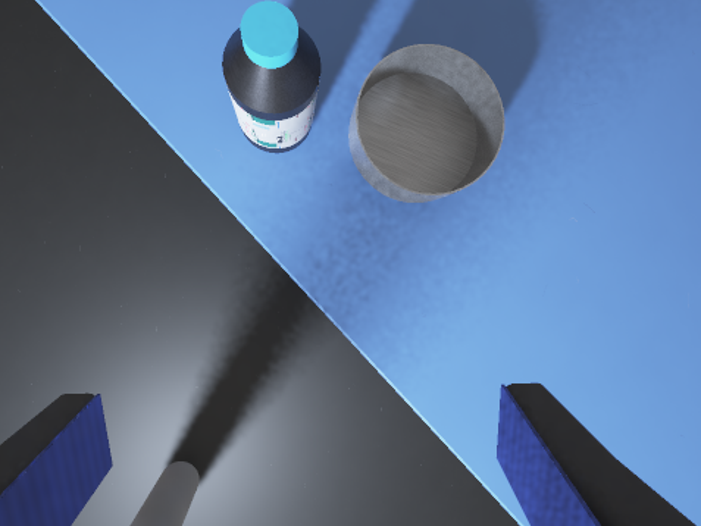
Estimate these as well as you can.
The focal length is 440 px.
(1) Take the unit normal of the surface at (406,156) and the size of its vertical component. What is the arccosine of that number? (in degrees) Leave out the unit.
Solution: 0
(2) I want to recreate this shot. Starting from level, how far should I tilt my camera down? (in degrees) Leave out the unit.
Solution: 82
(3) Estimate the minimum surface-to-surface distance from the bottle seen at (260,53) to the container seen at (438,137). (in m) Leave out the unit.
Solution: 0.030
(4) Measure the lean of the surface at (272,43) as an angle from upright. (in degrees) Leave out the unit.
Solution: 90
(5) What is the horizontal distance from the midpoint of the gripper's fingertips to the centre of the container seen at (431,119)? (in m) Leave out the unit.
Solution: 0.180
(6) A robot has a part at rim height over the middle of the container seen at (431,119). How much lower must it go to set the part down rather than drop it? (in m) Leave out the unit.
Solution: 0.044
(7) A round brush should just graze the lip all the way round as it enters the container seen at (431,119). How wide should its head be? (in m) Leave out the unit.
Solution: 0.112
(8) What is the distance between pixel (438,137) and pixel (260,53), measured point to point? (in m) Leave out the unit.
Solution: 0.195
